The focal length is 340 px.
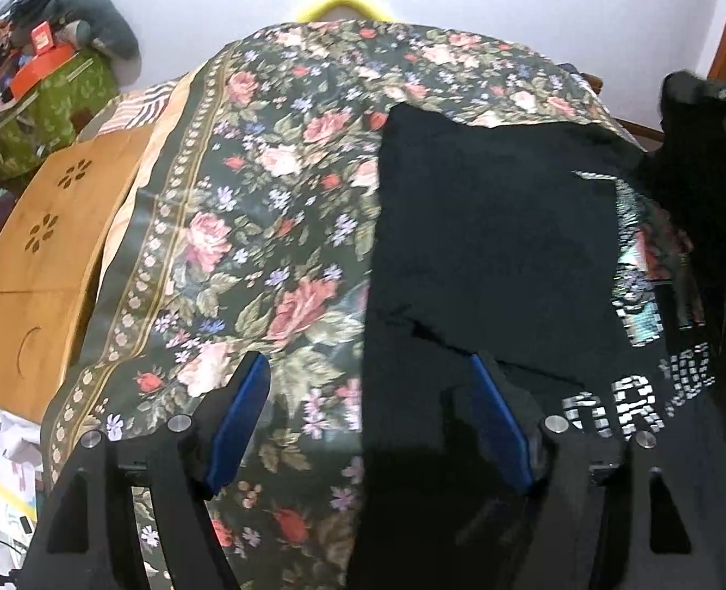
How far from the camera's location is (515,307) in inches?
6.16

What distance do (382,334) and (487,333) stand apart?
0.167 feet

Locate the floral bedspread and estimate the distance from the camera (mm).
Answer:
[259, 224], 332 mm

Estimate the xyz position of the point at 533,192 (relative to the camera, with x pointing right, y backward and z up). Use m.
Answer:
(0.112, -0.192, 0.066)

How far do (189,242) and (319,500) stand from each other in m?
0.261

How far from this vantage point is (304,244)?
0.269 m

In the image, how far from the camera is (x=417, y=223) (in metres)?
0.191

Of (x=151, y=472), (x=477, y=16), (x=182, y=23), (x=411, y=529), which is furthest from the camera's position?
(x=477, y=16)

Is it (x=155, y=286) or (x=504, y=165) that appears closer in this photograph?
(x=504, y=165)

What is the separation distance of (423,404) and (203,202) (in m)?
0.297

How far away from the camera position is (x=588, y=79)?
601 mm

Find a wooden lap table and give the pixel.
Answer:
(42, 256)

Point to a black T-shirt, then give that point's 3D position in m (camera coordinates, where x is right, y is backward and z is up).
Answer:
[477,246], at (0.064, -0.177, 0.027)

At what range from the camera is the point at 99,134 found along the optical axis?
0.488 m

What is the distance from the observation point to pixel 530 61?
0.432 metres

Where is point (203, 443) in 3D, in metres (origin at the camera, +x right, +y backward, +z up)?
(-0.039, -0.070, -0.037)

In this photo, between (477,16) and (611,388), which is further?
(477,16)

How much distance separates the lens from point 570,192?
18.8 cm

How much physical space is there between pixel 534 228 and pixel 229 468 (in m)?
0.191

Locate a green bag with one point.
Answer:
(47, 115)

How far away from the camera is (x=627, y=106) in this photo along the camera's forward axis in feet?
4.056
